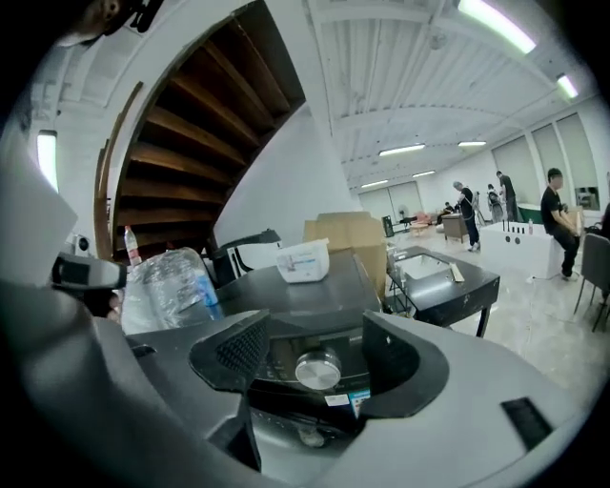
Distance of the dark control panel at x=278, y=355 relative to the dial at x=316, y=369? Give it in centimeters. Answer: Close to 6.2cm.
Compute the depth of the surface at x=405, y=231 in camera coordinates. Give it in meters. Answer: 5.187m or so.
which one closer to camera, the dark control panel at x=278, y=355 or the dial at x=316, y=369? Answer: It looks like the dial is nearer.
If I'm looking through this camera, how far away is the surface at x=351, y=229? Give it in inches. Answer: The depth is 38.2in.
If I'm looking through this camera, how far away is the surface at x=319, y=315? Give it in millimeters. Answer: Roughly 210mm from the viewpoint.
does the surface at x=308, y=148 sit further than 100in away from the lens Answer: no
